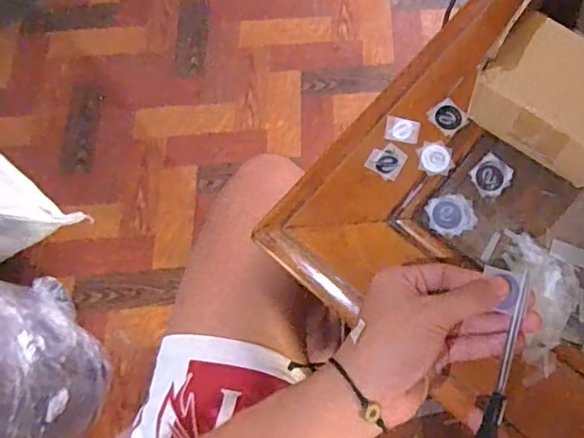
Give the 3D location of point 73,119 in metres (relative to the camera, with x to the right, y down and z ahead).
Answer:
(-0.449, -0.216, 1.214)

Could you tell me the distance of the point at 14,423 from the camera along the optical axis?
0.80 m

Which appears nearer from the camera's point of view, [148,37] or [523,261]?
[523,261]

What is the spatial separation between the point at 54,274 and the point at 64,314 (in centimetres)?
13.4

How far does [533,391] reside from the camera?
409 mm

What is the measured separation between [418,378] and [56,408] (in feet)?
2.26

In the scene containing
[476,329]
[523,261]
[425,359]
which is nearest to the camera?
[425,359]

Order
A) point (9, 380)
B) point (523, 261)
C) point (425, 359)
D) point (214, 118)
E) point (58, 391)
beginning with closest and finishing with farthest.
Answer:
point (425, 359) → point (523, 261) → point (9, 380) → point (58, 391) → point (214, 118)

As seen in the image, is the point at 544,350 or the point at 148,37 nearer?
the point at 544,350

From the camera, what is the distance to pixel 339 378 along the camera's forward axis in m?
0.34

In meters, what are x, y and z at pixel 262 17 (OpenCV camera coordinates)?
(-0.063, -0.468, 1.227)

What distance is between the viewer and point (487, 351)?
1.232 ft

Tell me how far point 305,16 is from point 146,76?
14.85 inches

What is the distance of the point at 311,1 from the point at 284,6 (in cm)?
6.5

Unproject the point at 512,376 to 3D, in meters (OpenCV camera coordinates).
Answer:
(0.175, 0.123, 0.411)

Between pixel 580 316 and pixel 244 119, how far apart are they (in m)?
0.88

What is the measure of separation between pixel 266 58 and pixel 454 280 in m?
0.93

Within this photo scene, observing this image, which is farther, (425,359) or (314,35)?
(314,35)

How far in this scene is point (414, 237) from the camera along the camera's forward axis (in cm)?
44.9

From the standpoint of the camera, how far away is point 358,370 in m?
0.34

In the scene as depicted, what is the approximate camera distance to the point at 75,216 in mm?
1006

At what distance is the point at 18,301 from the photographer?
912 millimetres

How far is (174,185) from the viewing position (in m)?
1.14
